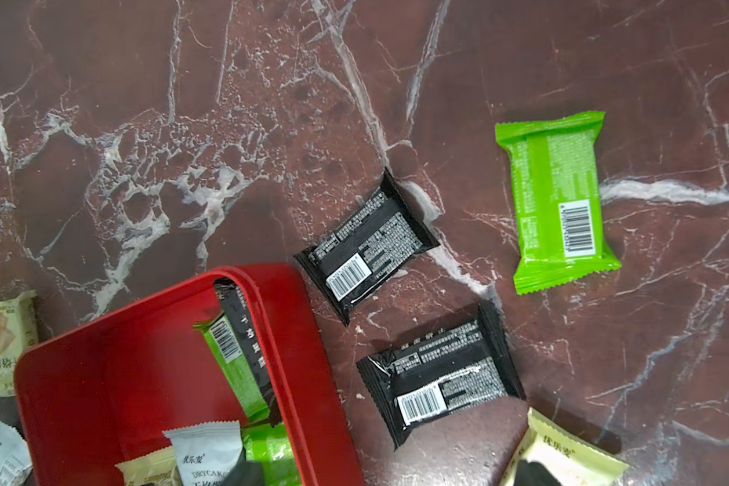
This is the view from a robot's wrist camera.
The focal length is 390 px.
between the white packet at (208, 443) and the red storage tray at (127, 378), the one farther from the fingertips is the red storage tray.
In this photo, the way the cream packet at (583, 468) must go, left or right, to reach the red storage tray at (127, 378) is left.
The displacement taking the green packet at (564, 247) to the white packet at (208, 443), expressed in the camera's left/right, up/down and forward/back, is 21cm left, 12cm down and 5cm forward.
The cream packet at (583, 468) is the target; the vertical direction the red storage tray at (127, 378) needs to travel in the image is down.
